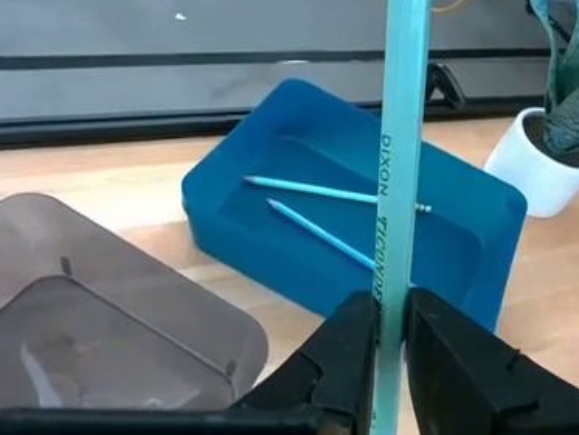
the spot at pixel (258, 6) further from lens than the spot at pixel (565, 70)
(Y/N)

Y

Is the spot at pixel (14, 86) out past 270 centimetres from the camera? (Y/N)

N

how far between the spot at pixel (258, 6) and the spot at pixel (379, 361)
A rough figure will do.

254 centimetres

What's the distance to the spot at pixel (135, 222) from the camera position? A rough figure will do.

43 centimetres

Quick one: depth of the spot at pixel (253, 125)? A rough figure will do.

46 centimetres

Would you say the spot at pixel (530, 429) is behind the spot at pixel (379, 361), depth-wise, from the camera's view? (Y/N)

N

